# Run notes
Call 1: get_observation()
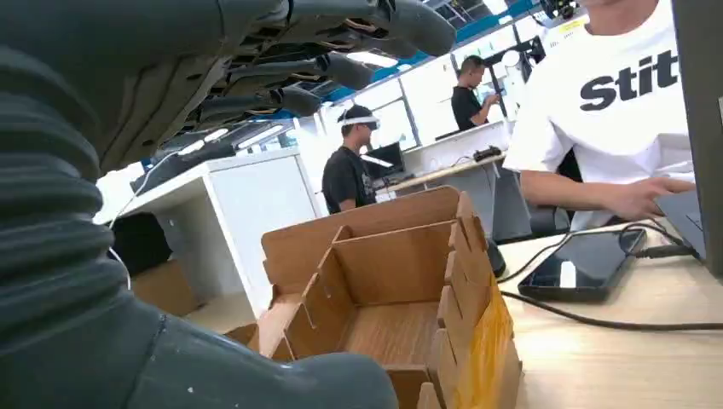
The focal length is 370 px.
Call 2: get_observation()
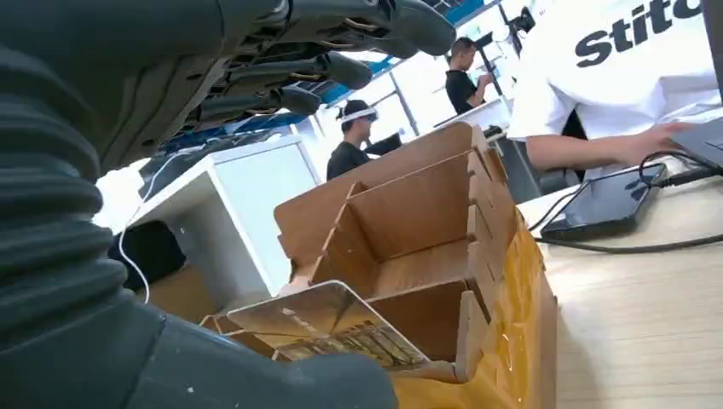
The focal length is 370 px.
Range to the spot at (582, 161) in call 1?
About 27.9 inches.

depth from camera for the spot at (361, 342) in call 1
About 8.6 inches.

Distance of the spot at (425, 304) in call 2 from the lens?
About 5.5 inches.

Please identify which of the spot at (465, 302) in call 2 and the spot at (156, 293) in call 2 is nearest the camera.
The spot at (465, 302) in call 2.

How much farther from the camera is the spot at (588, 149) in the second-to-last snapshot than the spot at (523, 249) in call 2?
19.7 inches.

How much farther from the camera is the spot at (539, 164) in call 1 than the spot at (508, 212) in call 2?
21.4 inches.

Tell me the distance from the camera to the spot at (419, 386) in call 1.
About 5.4 inches.

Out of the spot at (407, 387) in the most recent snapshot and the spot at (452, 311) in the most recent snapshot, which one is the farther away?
The spot at (452, 311) in the most recent snapshot.

